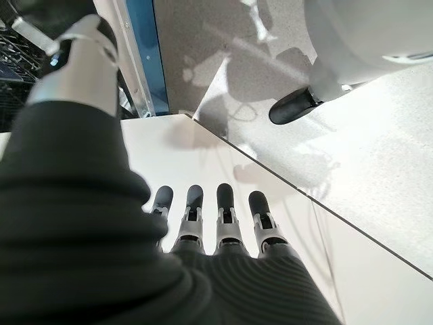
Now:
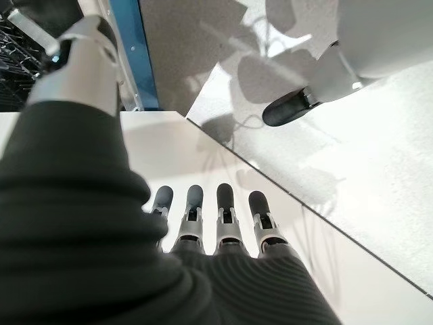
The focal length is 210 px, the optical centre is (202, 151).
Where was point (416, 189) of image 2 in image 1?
[420, 180]
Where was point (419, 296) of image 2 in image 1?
[429, 284]
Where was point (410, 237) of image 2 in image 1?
[415, 226]
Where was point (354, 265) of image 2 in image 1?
[367, 256]
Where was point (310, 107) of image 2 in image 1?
[316, 105]
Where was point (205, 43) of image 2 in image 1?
[209, 44]
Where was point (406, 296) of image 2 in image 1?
[415, 282]
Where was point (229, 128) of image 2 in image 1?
[235, 128]
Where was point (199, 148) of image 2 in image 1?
[211, 150]
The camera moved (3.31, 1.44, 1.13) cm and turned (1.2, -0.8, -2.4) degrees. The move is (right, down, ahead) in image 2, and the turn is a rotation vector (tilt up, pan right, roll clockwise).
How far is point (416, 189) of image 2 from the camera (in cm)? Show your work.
In image 1: (420, 180)
Lens distortion: too large to triangulate
Estimated depth ≈ 51.1 cm
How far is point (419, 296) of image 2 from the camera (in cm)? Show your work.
In image 1: (429, 284)
Lens distortion: too large to triangulate
Estimated depth ≈ 41.1 cm
